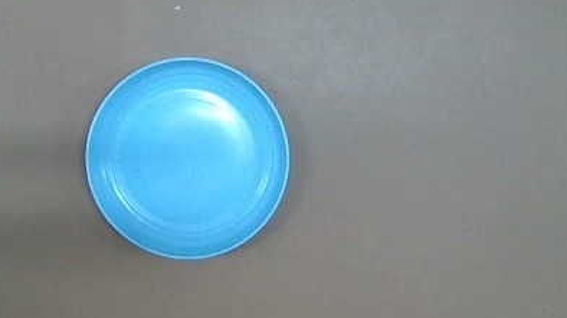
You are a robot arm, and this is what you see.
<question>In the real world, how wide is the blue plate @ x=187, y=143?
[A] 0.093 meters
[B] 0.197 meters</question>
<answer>[B]</answer>
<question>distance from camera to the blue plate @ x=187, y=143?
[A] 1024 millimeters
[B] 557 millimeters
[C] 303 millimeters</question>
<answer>[B]</answer>
